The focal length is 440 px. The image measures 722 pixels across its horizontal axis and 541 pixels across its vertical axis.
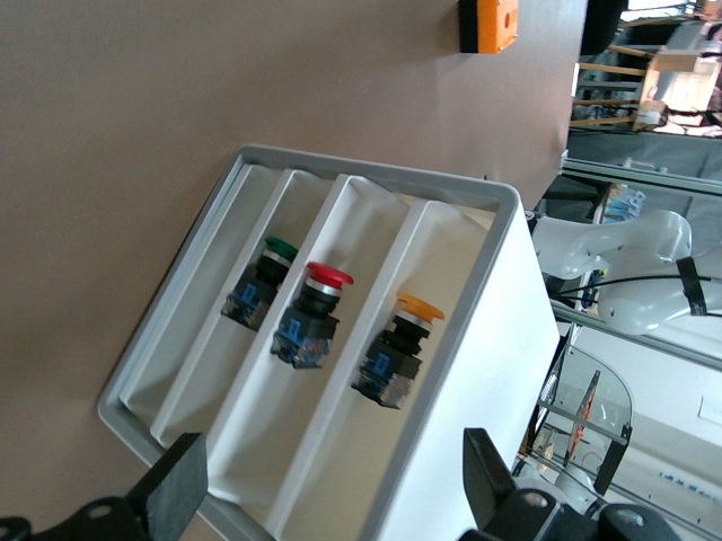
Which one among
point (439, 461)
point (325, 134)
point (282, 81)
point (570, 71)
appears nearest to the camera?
point (439, 461)

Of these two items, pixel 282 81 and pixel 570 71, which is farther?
pixel 570 71

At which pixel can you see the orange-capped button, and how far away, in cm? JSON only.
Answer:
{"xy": [398, 343], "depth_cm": 30.9}

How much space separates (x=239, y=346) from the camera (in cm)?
37.1

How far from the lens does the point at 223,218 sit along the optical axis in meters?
0.415

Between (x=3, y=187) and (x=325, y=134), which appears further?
(x=325, y=134)

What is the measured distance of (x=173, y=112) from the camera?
1.216 ft

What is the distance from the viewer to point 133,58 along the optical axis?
1.096 ft

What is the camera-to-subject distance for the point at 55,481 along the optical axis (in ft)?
1.265

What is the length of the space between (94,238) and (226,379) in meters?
0.157

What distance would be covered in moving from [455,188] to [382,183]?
2.45 inches

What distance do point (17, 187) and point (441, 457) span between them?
0.343 metres

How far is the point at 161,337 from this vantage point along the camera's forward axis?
1.306 feet

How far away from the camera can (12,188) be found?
0.983 feet

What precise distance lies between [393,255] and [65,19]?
0.274 meters

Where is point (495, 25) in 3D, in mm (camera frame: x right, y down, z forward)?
(198, -378, 655)

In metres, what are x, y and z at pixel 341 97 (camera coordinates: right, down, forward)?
(-0.028, -0.214, 0.523)

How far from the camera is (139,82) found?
0.342 meters

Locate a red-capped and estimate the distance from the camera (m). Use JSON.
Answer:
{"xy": [309, 315], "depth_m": 0.323}
